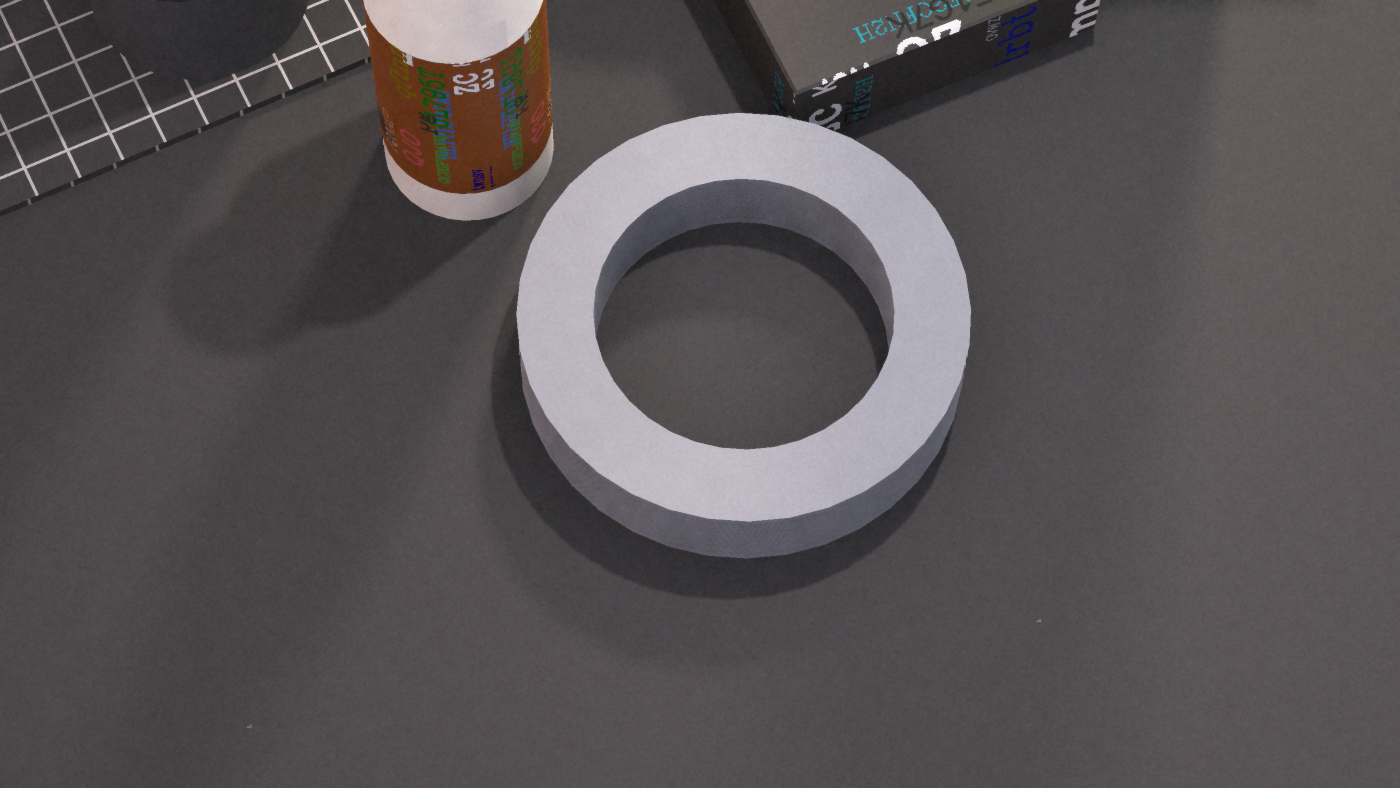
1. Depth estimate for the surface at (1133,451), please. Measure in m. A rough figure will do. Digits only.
0.91
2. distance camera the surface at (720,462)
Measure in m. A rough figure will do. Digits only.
0.88
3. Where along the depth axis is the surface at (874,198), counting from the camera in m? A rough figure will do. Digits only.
0.91
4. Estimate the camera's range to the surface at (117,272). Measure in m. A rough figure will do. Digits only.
0.93
